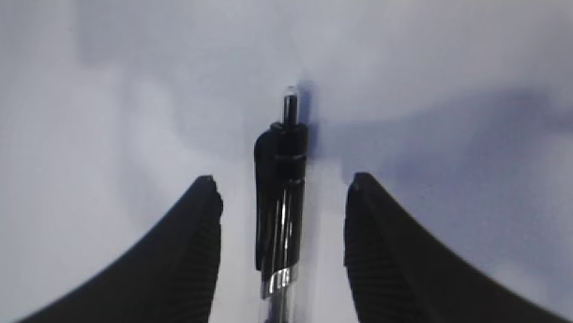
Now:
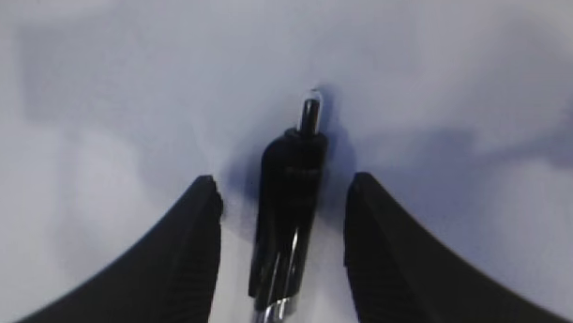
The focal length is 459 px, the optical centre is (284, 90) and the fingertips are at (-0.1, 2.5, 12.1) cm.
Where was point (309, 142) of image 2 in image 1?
[291, 132]
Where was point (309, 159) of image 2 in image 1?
[294, 146]
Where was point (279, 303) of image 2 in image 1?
[281, 273]
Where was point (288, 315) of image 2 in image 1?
[290, 283]
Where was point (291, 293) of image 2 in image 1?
[290, 264]
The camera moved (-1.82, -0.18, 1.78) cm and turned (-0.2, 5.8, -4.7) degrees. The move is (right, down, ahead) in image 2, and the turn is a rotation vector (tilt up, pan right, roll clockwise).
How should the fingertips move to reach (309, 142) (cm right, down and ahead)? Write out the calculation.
Same point in image 1: (291, 132)
Lens distortion: small
With the camera's turn undone = (291, 132) rotated by (0.2, -5.8, 4.7) degrees = (241, 129)
Disparity in x = 241 - 309 = -68 px
Pixels from centre = 241 - 284 = -43 px
Depth = (focal length · move right - pixels from centre · move ahead) / disparity = (459 · (-1.82) - (-43) · 1.78) / (-68) = (-835.38 - (-76.54)) / (-68) = -758.84 / (-68) = 11.2 cm
Right of the camera = (x - centre x) · depth / focal length = (309 - 284) · 11.2 / 459 = 0.6 cm
Down from the camera = (y - centre y) · depth / focal length = (142 - 90) · 11.2 / 459 = 1.3 cm
Offset = (right, down, depth) - fingertips = (0.6, 1.3, 11.2) - (-0.1, 2.5, 12.1) = (0.7, -1.2, -0.9) cm
Between the fingers? maybe
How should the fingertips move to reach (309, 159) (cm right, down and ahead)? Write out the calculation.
Same point in image 1: (294, 146)
Lens distortion: small
With the camera's turn undone = (294, 146) rotated by (0.2, -5.8, 4.7) degrees = (243, 143)
Disparity in x = 243 - 309 = -66 px
Pixels from centre = 243 - 284 = -41 px
Depth = (focal length · move right - pixels from centre · move ahead) / disparity = (459 · (-1.82) - (-41) · 1.78) / (-66) = (-835.38 - (-72.98)) / (-66) = -762.4 / (-66) = 11.6 cm
Right of the camera = (x - centre x) · depth / focal length = (309 - 284) · 11.6 / 459 = 0.6 cm
Down from the camera = (y - centre y) · depth / focal length = (159 - 90) · 11.6 / 459 = 1.7 cm
Offset = (right, down, depth) - fingertips = (0.6, 1.7, 11.6) - (-0.1, 2.5, 12.1) = (0.7, -0.8, -0.5) cm
Between the fingers? maybe
